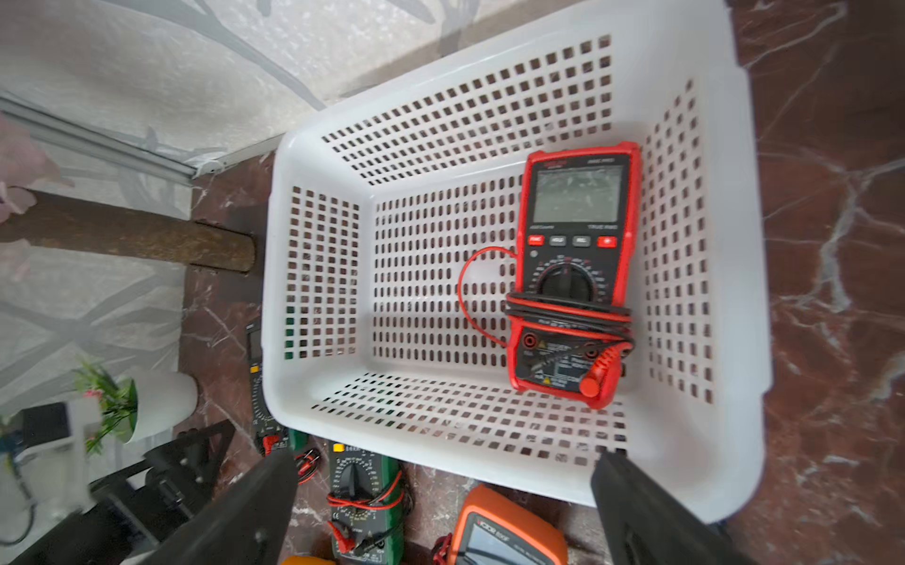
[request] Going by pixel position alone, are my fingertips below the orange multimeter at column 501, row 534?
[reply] No.
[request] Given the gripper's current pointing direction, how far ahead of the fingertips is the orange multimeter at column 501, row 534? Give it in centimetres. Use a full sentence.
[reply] Measured along the approach axis, the fingertips are short of the orange multimeter at column 501, row 534 by 7.3 centimetres.
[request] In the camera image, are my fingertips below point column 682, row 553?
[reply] No.
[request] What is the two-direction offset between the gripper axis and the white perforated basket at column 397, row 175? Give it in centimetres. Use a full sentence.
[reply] Relative to where the gripper currently aims, the white perforated basket lies 5.2 centimetres left and 3.2 centimetres up.
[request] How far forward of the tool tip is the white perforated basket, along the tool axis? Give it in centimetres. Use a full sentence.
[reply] Measured along the approach axis, the fingertips are short of the white perforated basket by 29.7 centimetres.
